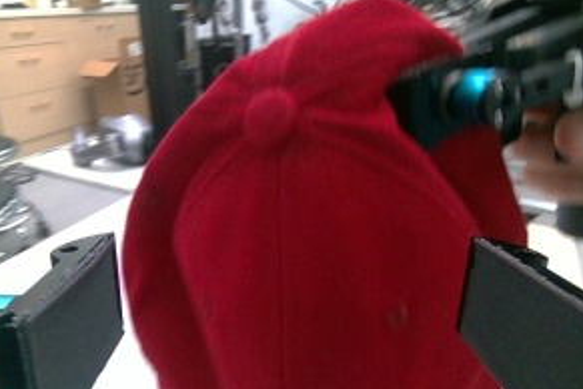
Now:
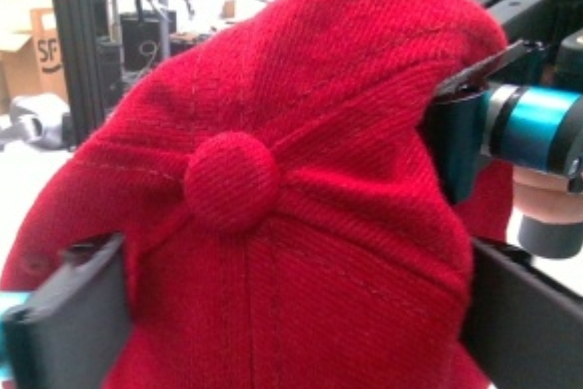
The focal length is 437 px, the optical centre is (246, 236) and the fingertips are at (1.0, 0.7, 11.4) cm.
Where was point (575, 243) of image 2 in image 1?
out of view
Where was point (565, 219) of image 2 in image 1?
out of view
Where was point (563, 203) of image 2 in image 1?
[579, 185]
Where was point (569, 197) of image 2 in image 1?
[582, 179]
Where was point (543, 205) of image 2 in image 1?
[560, 188]
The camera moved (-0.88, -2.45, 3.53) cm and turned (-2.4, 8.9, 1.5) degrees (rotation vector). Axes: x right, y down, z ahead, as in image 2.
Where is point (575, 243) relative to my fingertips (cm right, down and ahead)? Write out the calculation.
Same point in image 1: out of view, so can't triangulate
Depth by eye ≈ 17.6 cm
Right of the camera ≈ 13.4 cm
Down from the camera ≈ 0.3 cm
Offset = (right, down, depth) - fingertips = (13.4, 0.3, 17.6) - (1.0, 0.7, 11.4) = (12.4, -0.4, 6.2) cm
Between the fingers? no
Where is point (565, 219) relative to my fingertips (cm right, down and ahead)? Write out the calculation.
Same point in image 1: out of view, so can't triangulate
Depth by eye ≈ 16.2 cm
Right of the camera ≈ 12.0 cm
Down from the camera ≈ -0.6 cm
Offset = (right, down, depth) - fingertips = (12.0, -0.6, 16.2) - (1.0, 0.7, 11.4) = (11.0, -1.3, 4.8) cm
Between the fingers? no
